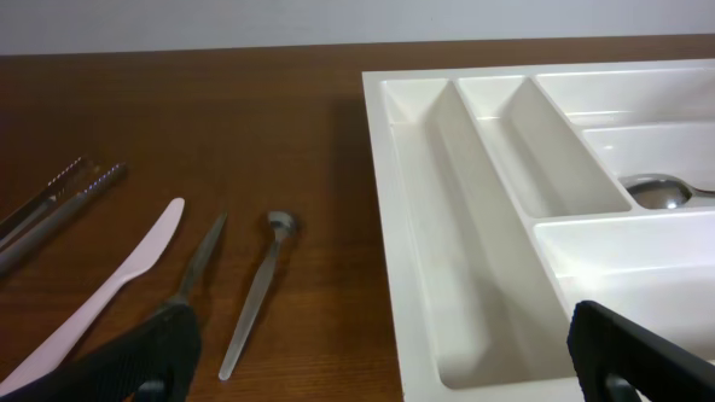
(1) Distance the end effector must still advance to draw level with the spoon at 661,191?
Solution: 0.221m
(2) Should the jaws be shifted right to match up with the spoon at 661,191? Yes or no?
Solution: yes
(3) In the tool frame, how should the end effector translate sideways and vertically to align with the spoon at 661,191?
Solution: right: 0.230m / down: 0.076m
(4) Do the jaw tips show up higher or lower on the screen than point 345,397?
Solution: higher
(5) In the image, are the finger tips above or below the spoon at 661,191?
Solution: below
